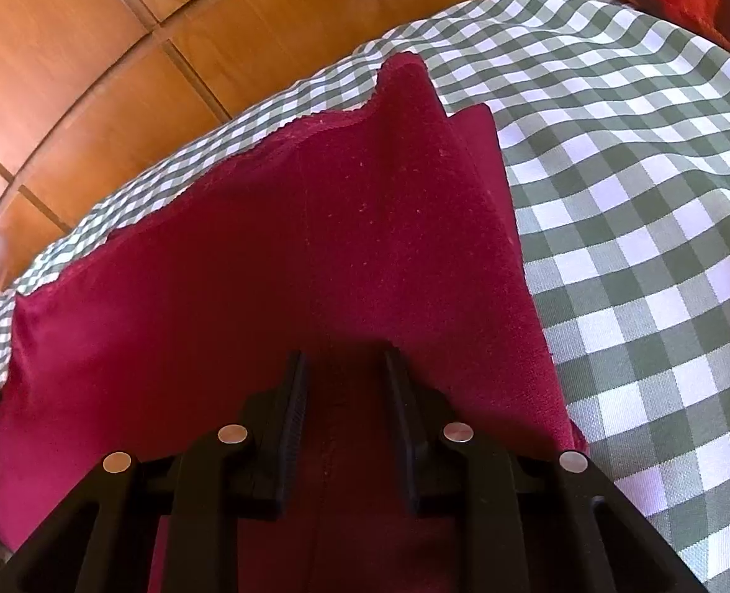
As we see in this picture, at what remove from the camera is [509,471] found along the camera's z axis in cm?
6.8

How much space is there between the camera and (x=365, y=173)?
0.491ft

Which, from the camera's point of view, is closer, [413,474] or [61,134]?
[413,474]

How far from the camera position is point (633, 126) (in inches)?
5.69

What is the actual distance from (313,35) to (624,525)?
46.4 cm

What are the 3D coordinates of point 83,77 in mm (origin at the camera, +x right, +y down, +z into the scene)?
(-361, -277, 333)

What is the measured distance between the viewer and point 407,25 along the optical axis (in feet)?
0.980

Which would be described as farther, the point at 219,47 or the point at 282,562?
the point at 219,47

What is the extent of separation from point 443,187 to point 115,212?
398 millimetres

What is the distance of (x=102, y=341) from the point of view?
180 mm

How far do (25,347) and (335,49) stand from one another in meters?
0.437

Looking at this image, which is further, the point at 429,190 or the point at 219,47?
the point at 219,47

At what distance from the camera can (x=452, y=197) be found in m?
0.122

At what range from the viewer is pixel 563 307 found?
121 millimetres

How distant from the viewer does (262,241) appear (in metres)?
0.158

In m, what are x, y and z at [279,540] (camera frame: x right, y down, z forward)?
(-0.025, 0.074, 0.097)

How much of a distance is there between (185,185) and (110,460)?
0.304 meters
